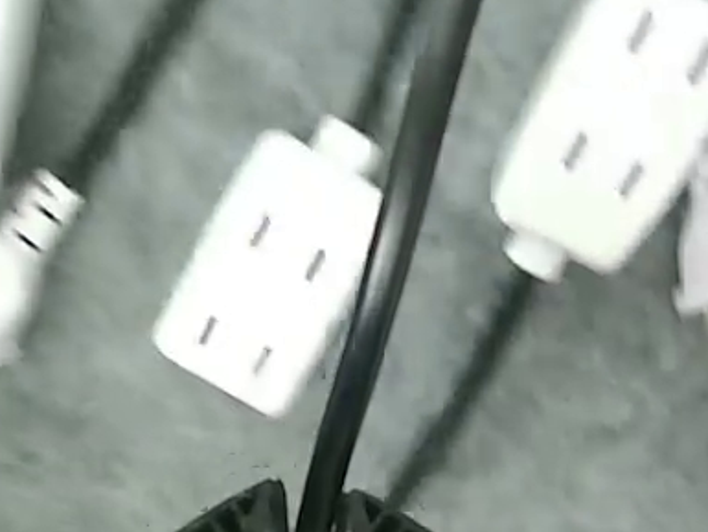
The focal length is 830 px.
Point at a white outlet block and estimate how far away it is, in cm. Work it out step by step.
Pixel: (267, 269)
Edges: (214, 384), (355, 130)
Size in the image = √((355 - 214)² + (384 - 130)²) = 291 px
Real size ≈ 5.8 cm
Distance from the camera = focal length · real size / size in the image = 830 · 5.8 / 291 = 16.5 cm
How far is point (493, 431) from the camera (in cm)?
19.1
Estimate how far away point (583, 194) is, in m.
0.158
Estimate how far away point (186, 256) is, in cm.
18.0
